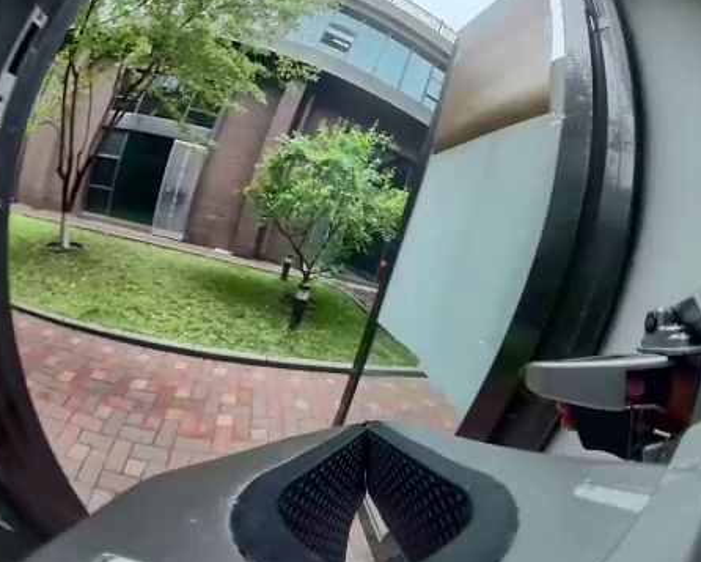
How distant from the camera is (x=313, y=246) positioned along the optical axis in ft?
12.71

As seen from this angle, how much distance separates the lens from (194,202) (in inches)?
223.43

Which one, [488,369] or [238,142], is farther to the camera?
[238,142]

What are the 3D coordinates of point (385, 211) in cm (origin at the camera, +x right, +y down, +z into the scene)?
(48.0, -95.2, 316.1)

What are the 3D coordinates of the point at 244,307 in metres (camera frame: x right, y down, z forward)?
(-1.314, 0.323, 2.783)

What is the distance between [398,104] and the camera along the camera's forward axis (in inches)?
229.70

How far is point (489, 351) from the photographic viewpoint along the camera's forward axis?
1.623 ft

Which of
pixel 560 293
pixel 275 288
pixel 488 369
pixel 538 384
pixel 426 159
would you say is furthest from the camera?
pixel 275 288

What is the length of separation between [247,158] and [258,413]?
6449 mm

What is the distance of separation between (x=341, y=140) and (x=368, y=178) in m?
0.75

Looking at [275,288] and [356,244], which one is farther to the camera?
[275,288]

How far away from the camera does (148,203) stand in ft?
17.42

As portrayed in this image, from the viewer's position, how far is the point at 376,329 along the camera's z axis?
109.4 cm

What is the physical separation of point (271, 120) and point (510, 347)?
7.30 meters

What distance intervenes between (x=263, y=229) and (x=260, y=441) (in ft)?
19.36

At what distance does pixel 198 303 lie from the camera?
2481 mm

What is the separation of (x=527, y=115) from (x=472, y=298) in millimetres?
541

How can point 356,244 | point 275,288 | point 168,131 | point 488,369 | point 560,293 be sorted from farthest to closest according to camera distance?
point 168,131 → point 275,288 → point 356,244 → point 488,369 → point 560,293

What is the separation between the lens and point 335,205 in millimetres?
2981

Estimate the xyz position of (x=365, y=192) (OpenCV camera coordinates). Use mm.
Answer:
(202, -1223, 3177)

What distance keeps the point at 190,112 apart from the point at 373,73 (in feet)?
16.66

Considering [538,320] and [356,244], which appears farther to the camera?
[356,244]

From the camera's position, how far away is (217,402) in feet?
4.09
